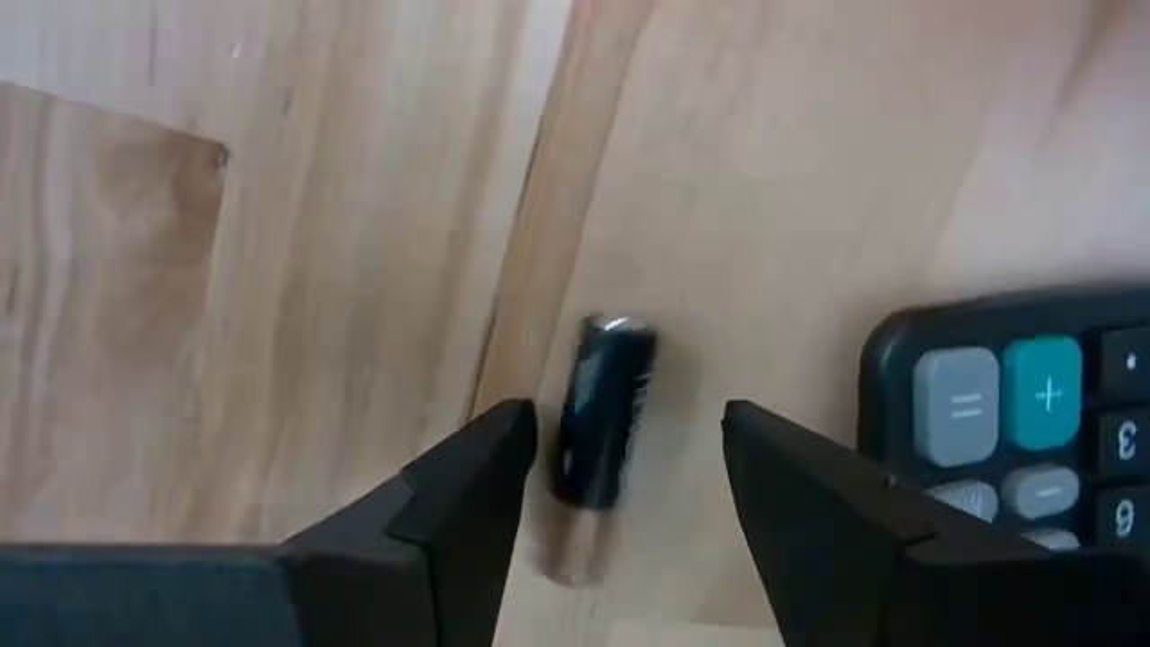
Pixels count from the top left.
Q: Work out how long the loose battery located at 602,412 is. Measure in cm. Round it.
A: 4
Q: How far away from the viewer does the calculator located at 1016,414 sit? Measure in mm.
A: 111
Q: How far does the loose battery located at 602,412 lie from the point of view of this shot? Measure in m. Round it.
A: 0.10
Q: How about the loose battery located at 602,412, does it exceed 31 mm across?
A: Nope
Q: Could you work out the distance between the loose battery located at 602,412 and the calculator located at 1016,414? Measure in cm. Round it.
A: 8
